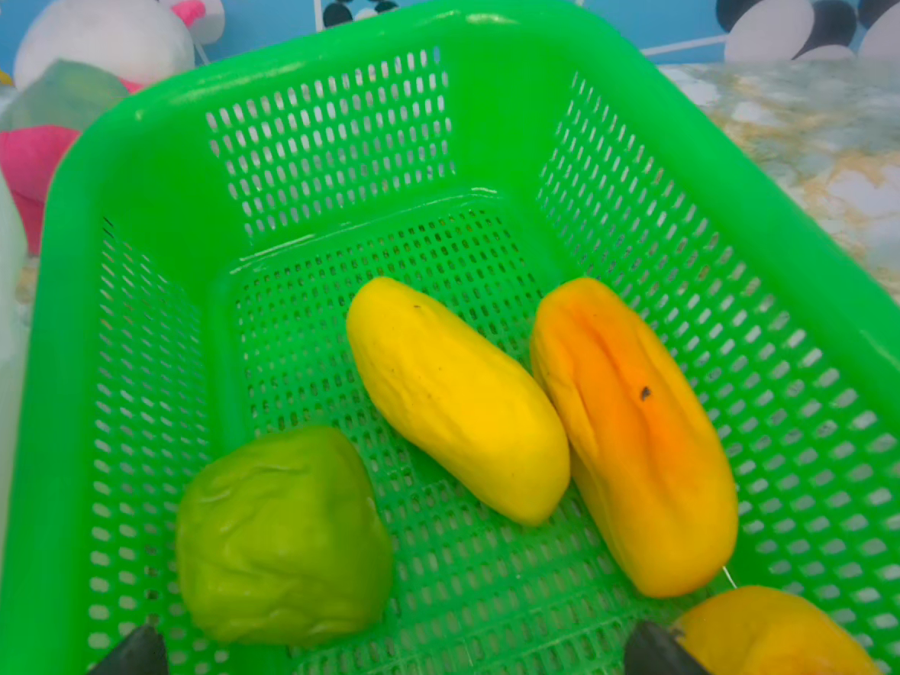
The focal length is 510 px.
Where does the green basket at [411, 18] sit laterally compared with the fingertips? Answer: 1.4 cm right.
how far is the green basket at [411, 18] off the gripper line vertically in the hand cam Answer: 11.6 cm up.
How far is it, along the gripper's heading, from the fingertips to the green basket at [411, 18]? Answer: 24.9 cm.
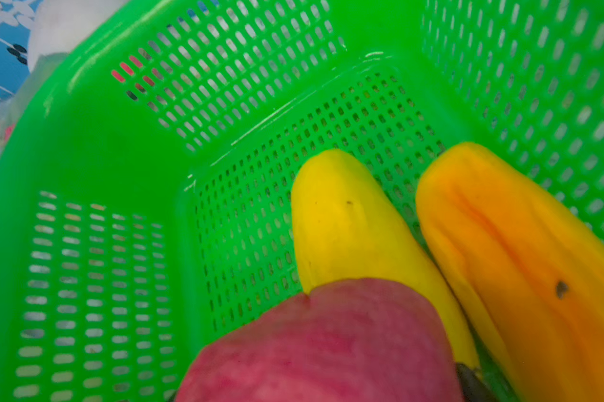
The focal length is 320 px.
Where does the yellow fruit at [344, 220] sit laterally compared with the fingertips? Answer: 0.9 cm right.
how far is the yellow fruit at [344, 220] off the gripper line vertically in the hand cam Answer: 1.9 cm up.
How far is it, along the gripper's heading, from the fingertips to the yellow fruit at [344, 220]? Answer: 5.6 cm.
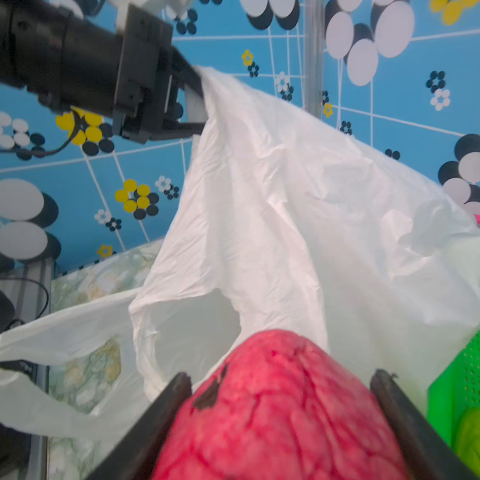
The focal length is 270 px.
Where does the handle strap at [37, 333] sit laterally compared with the fingertips? Answer: 14.0 cm left.
How far is it, along the gripper's heading, from the fingertips to the handle strap at [37, 333]? Answer: 5.7 cm.
